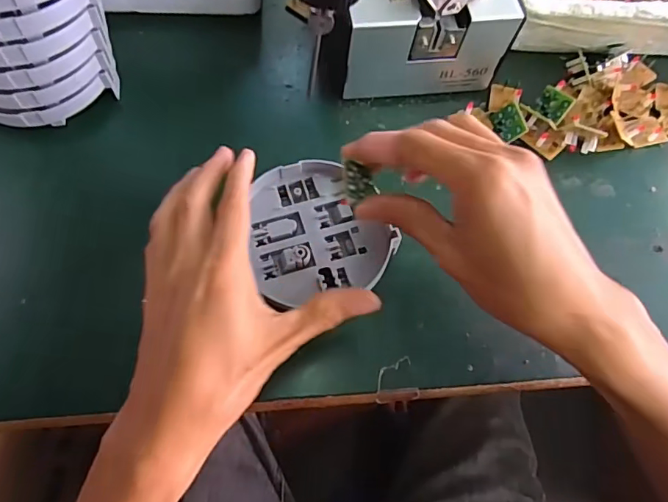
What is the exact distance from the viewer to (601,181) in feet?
1.239

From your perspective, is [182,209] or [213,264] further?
[182,209]

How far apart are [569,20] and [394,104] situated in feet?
0.461

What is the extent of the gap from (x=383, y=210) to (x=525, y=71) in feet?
0.812

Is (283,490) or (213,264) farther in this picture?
(283,490)

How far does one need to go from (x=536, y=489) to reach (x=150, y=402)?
0.454 meters

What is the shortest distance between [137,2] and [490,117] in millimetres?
307

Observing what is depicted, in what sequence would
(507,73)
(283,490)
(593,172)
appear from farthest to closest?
(283,490) > (507,73) > (593,172)

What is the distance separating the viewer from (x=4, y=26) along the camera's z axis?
0.921 ft

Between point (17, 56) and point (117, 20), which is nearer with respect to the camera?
point (17, 56)

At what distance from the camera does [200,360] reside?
0.768ft

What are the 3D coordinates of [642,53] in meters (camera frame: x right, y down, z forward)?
(0.261, -0.168, 0.415)

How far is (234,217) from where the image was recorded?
0.870 feet

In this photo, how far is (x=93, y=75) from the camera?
347mm

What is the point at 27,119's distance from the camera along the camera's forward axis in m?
0.337

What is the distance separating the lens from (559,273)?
0.223m

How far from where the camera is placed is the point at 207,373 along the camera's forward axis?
9.21 inches

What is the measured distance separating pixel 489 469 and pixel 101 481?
15.64 inches

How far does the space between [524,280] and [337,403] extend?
13.9cm

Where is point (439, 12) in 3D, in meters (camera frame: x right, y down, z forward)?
(0.072, -0.164, 0.331)

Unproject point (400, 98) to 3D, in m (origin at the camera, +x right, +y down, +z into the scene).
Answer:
(0.055, -0.125, 0.397)

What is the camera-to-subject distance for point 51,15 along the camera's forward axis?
0.299m

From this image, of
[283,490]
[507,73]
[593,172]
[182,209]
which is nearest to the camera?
[182,209]
